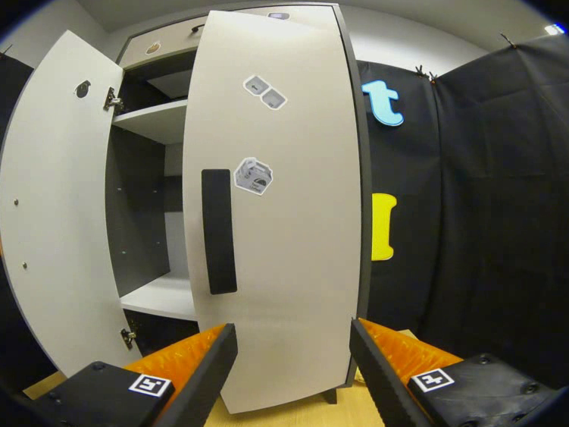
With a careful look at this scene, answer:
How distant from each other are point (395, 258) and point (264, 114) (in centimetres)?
87.8

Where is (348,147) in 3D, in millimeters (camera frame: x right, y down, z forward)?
(96, -112, 339)

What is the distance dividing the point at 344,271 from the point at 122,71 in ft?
2.170

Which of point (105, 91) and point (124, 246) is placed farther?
point (124, 246)

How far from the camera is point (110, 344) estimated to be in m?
0.340

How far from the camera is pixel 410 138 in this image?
925mm

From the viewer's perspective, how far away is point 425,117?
3.024 ft

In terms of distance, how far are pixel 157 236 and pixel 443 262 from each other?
42.97 inches

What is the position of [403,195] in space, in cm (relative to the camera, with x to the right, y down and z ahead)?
(49.8, -8.8, 92.5)

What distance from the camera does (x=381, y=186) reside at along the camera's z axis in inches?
36.63

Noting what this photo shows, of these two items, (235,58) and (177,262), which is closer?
(235,58)

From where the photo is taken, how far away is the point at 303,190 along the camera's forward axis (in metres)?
0.321

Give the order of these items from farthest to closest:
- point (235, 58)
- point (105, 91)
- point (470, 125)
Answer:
point (470, 125) → point (105, 91) → point (235, 58)

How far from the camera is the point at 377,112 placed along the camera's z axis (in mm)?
927

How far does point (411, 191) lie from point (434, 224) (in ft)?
0.666

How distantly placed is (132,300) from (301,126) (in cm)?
52.1

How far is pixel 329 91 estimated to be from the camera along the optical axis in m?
0.329

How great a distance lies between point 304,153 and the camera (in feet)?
1.048

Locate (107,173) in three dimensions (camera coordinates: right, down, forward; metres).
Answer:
(-0.370, -0.097, 0.399)

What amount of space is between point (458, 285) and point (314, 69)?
1.023 metres

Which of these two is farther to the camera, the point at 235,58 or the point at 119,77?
the point at 119,77

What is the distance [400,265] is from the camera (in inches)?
36.48

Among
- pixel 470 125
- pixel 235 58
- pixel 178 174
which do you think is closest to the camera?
pixel 235 58
